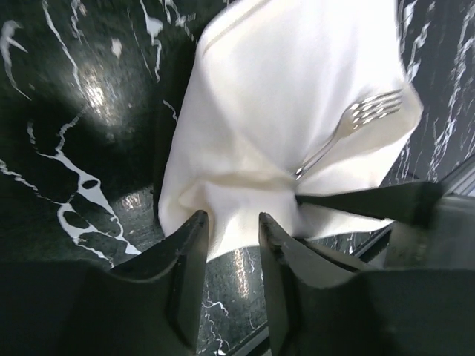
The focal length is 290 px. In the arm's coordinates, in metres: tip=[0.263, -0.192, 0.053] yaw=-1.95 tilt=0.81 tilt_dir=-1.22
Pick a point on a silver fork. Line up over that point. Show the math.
Silver fork: at (361, 116)
Spot straight below the gripper: (201, 197)
Gap right in the picture ≈ 0.169 m
Gap up in the picture ≈ 0.034 m
Picture right, in the arm's axes = (cos(yaw), sin(yaw)) = (cos(-1.95), sin(-1.95)) = (-0.370, -0.929)
Picture up, in the arm's axes = (-sin(yaw), cos(yaw)) = (0.929, -0.370)
Move = gap right × picture right + gap up × picture up = 0.169 × (-0.370, -0.929) + 0.034 × (0.929, -0.370) = (-0.031, -0.170) m
Target = tip + move = (0.263, -0.192) + (-0.031, -0.170) = (0.232, -0.362) m
Length of the move = √((-0.031)² + (-0.170)²) = 0.173 m
Lined up before the move (within 0.02 m)? 0.173 ≥ 0.02, so no
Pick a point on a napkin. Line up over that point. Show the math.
Napkin: at (289, 89)
Spot straight below the gripper: (201, 197)
Gap right in the picture ≈ 0.077 m
Gap up in the picture ≈ 0.060 m
Picture right, in the arm's axes = (cos(yaw), sin(yaw)) = (cos(-1.95), sin(-1.95)) = (-0.370, -0.929)
Picture up, in the arm's axes = (-sin(yaw), cos(yaw)) = (0.929, -0.370)
Move = gap right × picture right + gap up × picture up = 0.077 × (-0.370, -0.929) + 0.060 × (0.929, -0.370) = (0.027, -0.094) m
Target = tip + move = (0.263, -0.192) + (0.027, -0.094) = (0.290, -0.286) m
Length of the move = √(0.027² + (-0.094)²) = 0.098 m
Lined up before the move (within 0.02 m)? 0.098 ≥ 0.02, so no
